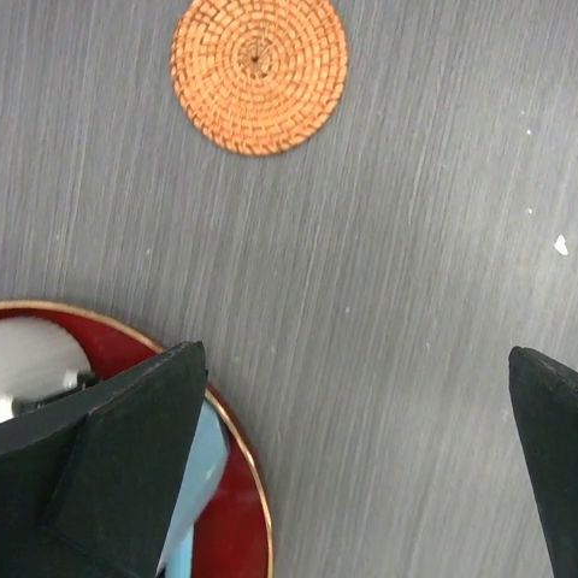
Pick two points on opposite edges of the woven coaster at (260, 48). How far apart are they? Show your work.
True size ≈ 10.5 cm
Edge pixels: (172, 77), (344, 77)
Apparent size = 344 − 172 = 172 px
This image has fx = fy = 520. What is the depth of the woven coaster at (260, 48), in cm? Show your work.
Depth = focal length × true size / apparent size = 520 × 10.5 / 172 = 31.7 cm
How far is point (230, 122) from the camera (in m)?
0.31
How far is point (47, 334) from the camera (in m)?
0.31
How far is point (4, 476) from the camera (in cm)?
6.7
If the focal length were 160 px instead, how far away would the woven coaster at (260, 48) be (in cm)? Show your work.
Depth = focal length × true size / apparent size = 160 × 10.5 / 172 = 9.8 cm
